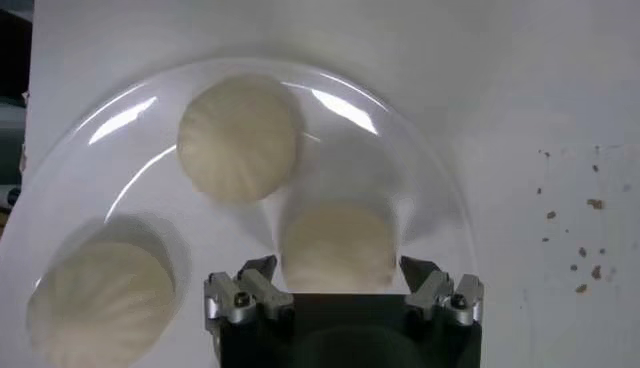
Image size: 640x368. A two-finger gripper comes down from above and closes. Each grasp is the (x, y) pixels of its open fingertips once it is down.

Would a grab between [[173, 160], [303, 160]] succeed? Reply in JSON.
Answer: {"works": true}

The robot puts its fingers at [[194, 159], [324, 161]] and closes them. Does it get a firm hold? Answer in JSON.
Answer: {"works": false, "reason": "finger_hits_object"}

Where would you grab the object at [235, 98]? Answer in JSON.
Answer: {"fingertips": [[171, 141], [304, 147]]}

